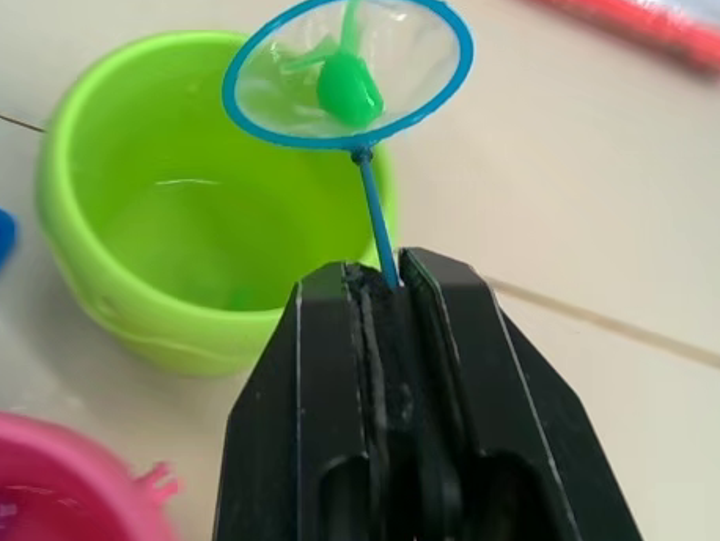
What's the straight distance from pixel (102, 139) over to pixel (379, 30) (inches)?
~3.9 inches
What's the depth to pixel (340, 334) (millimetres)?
~68 millimetres
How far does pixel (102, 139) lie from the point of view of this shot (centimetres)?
~20.7 centimetres
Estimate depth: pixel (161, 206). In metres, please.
~0.255 metres
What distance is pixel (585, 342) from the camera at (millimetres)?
~319 millimetres
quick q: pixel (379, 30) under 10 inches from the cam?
yep
